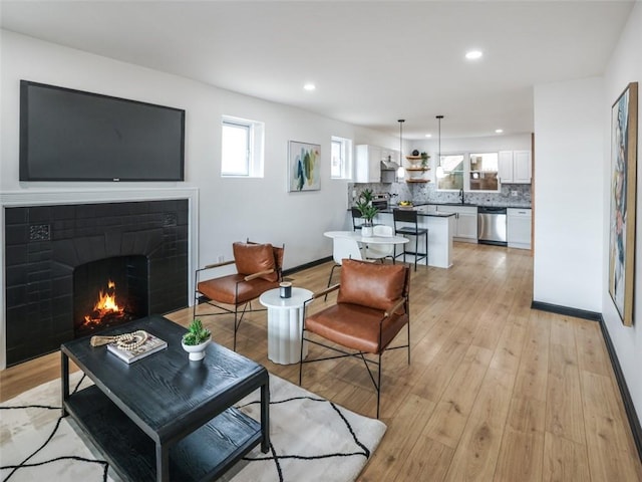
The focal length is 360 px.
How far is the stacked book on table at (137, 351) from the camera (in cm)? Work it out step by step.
Edge pixels: (107, 348), (167, 343)
True size ≈ 35.1 cm
Apparent size = √((167 - 107)² + (348 - 343)²) = 60 px
Distance from the camera = focal length × true size / apparent size = 360 × 35.1 / 60 = 210.6 cm
